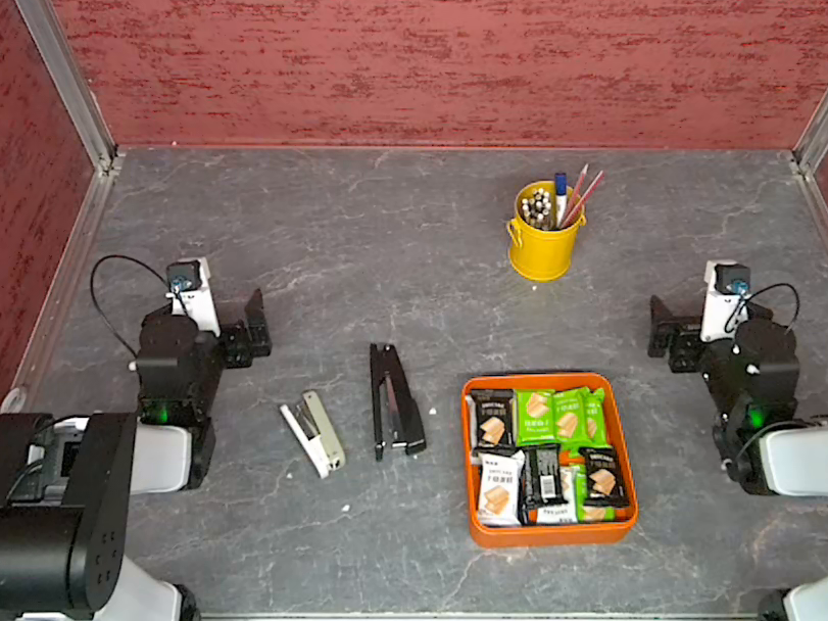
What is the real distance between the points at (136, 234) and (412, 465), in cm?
55.4
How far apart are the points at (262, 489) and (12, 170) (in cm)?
55.4
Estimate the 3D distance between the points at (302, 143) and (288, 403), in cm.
49.0
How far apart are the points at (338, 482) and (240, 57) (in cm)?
63.5
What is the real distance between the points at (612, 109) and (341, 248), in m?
0.494
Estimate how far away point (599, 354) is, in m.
0.997
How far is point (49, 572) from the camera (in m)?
0.447
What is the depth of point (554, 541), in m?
0.841
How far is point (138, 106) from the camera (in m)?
1.204
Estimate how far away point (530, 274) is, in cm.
108.1
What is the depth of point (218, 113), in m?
1.217
